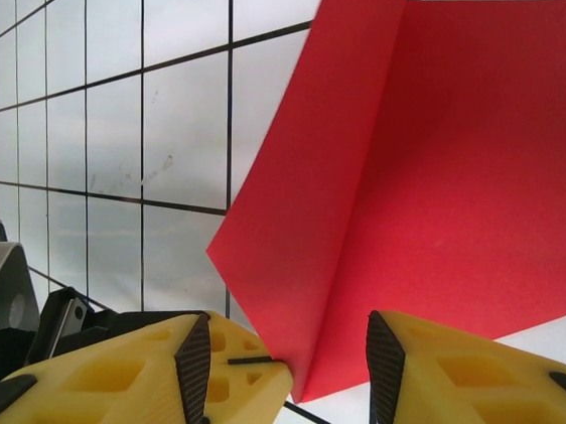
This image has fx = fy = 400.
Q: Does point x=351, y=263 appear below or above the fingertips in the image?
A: above
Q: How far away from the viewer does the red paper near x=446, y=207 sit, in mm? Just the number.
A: 155
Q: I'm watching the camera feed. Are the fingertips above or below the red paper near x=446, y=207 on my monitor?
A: below
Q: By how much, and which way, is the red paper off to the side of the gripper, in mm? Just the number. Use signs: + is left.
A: -63
